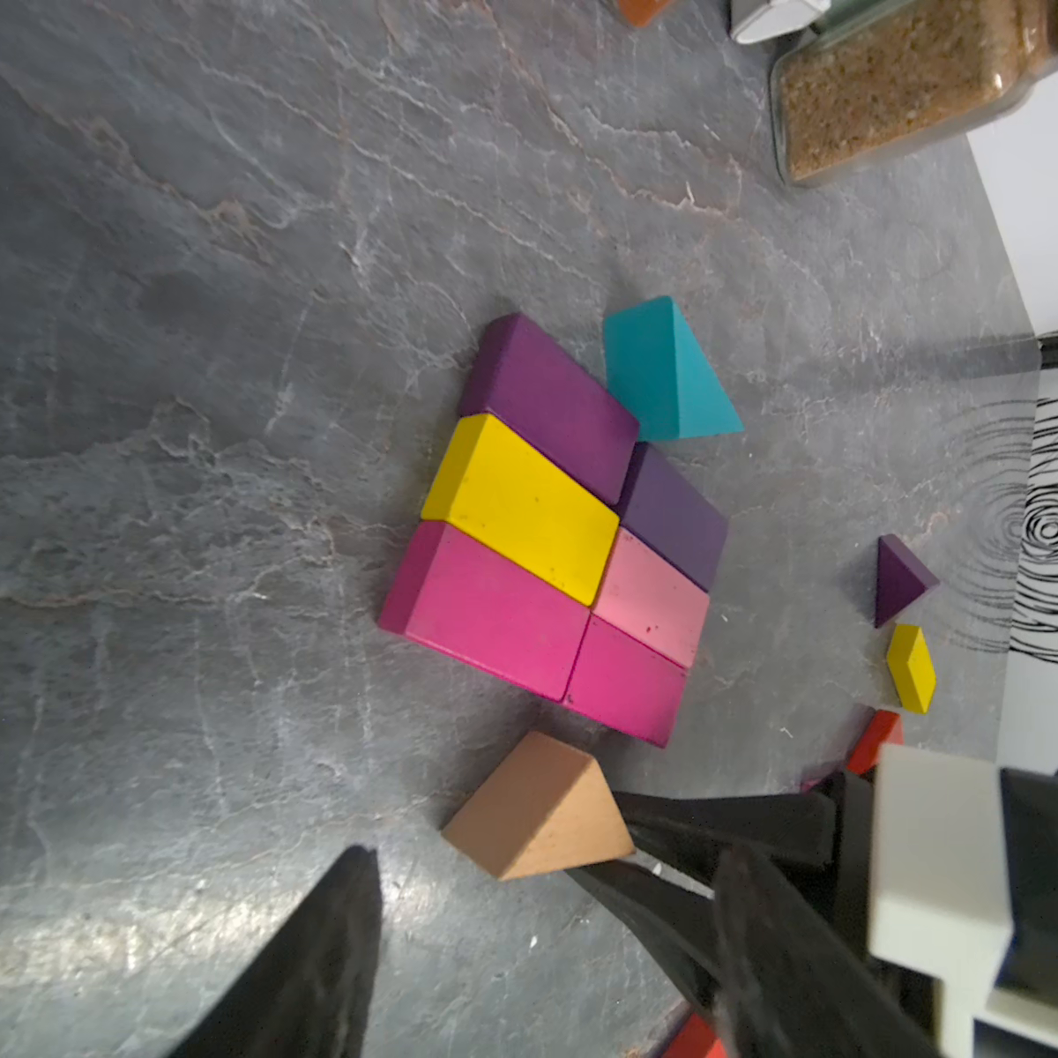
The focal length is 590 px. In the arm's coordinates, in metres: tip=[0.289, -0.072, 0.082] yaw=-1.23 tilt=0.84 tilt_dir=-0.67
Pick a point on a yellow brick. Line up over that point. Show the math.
Yellow brick: pixel (502, 494)
Going straight down, the gripper lands at: (344, 734)
Error right in the picture ~ 0.039 m
Error up in the picture ~ 0.056 m
Picture right, in the arm's axes = (cos(yaw), sin(yaw)) = (cos(-1.23), sin(-1.23)) = (0.334, -0.942)
Picture up, in the arm's axes = (-sin(yaw), cos(yaw)) = (0.942, 0.334)
Move = error right * picture right + error up * picture up = 0.039 * (0.334, -0.942) + 0.056 * (0.942, 0.334) = (0.066, -0.018) m
Target = tip + move = (0.289, -0.072) + (0.066, -0.018) = (0.355, -0.090) m
Distance to move = sqrt(0.066**2 + (-0.018)**2) = 0.068 m
Lined up to begin with (within 0.02 m)? 0.068 >= 0.02, so no
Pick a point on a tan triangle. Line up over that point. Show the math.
Tan triangle: pixel (543, 821)
Going straight down, the gripper lands at: (344, 734)
Error right in the picture ~ 0.042 m
Error up in the picture ~ -0.025 m
Picture right, in the arm's axes = (cos(yaw), sin(yaw)) = (cos(-1.23), sin(-1.23)) = (0.334, -0.942)
Picture up, in the arm's axes = (-sin(yaw), cos(yaw)) = (0.942, 0.334)
Move = error right * picture right + error up * picture up = 0.042 * (0.334, -0.942) + (-0.025) * (0.942, 0.334) = (-0.010, -0.048) m
Target = tip + move = (0.289, -0.072) + (-0.010, -0.048) = (0.279, -0.120) m
Distance to move = sqrt((-0.010)**2 + (-0.048)**2) = 0.049 m
Lined up to begin with (within 0.02 m)? 0.049 >= 0.02, so no
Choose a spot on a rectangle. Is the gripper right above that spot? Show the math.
Rectangle: pixel (466, 604)
Going straight down, the gripper lands at: (344, 734)
Error right in the picture ~ 0.027 m
Error up in the picture ~ 0.030 m
Picture right, in the arm's axes = (cos(yaw), sin(yaw)) = (cos(-1.23), sin(-1.23)) = (0.334, -0.942)
Picture up, in the arm's axes = (-sin(yaw), cos(yaw)) = (0.942, 0.334)
Move = error right * picture right + error up * picture up = 0.027 * (0.334, -0.942) + 0.030 * (0.942, 0.334) = (0.037, -0.015) m
Target = tip + move = (0.289, -0.072) + (0.037, -0.015) = (0.326, -0.087) m
Distance to move = sqrt(0.037**2 + (-0.015)**2) = 0.040 m
Lined up (within 0.02 m)? 0.040 >= 0.02, so no
